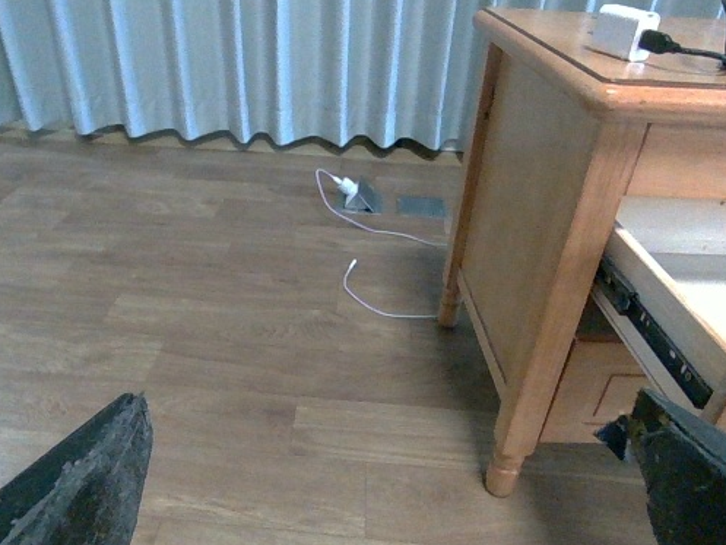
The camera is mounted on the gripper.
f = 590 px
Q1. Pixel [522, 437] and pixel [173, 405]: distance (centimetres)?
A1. About 48.5 centimetres apart.

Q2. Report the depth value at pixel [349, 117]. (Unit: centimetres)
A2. It's roughly 168.8 centimetres from the lens.

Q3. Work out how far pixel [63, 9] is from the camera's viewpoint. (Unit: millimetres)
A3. Depth: 1509 millimetres.

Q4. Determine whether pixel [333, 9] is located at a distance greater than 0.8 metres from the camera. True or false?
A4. true

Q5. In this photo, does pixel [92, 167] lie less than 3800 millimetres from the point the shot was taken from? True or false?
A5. true

